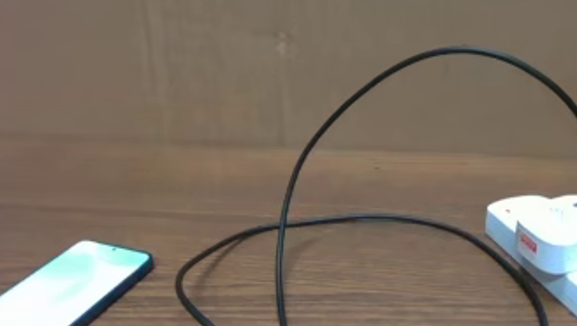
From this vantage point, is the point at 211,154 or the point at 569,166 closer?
the point at 569,166

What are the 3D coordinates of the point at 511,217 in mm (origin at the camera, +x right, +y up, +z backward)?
(172, -42, -425)

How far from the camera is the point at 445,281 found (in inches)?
15.98

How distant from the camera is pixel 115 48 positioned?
2.182 ft

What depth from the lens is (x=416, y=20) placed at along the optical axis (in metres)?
0.570

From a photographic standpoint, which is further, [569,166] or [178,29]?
[178,29]

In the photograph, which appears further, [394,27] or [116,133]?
[116,133]

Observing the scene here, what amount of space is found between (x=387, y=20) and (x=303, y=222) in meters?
0.231

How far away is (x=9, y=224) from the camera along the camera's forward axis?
1.742ft

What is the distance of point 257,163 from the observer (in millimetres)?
621

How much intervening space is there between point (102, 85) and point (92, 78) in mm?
14

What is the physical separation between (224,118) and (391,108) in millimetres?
191

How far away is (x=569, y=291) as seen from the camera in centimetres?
36.0

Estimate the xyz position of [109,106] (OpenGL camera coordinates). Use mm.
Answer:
(-207, 65, -696)

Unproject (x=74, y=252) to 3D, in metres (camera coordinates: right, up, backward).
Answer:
(-0.165, -0.070, -0.462)

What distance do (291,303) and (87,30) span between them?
42.7 centimetres

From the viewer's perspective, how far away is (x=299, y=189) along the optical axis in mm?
557

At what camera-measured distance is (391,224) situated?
0.485m

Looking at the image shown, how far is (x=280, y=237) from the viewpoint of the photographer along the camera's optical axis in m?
0.430

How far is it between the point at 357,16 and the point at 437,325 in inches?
13.30

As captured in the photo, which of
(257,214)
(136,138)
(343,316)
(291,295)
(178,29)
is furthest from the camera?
(136,138)

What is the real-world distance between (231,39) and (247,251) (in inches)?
10.29

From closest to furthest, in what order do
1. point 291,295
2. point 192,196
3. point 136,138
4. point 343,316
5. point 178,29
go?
point 343,316, point 291,295, point 192,196, point 178,29, point 136,138
